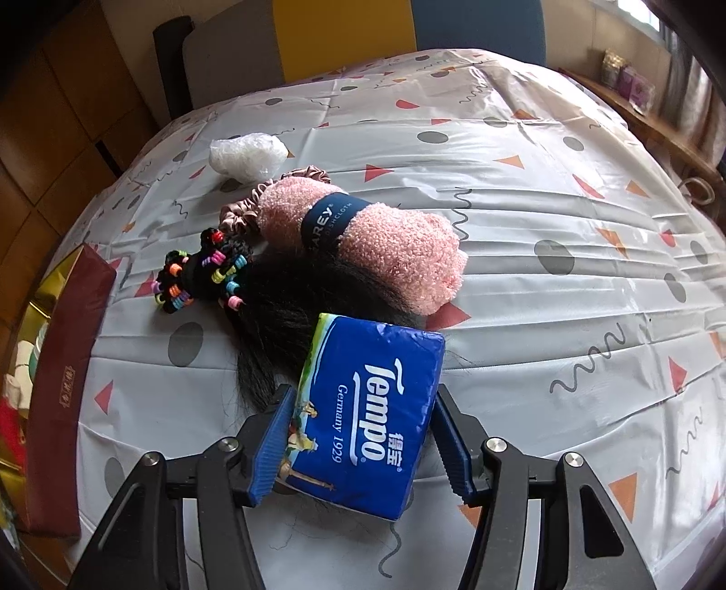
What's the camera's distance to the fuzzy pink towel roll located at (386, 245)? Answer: 4.7 in
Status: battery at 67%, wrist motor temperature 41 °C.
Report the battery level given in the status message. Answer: The battery is at 67%.
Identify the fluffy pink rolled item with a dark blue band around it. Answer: It looks like a rolled-up pink towel with a dark blue label band.
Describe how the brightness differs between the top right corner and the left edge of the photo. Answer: The top right corner has bright light from a window, while the left edge is darker.
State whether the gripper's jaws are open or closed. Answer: The gripper is open, with its two jaws spread apart.
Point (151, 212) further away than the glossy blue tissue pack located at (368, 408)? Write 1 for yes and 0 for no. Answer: 1
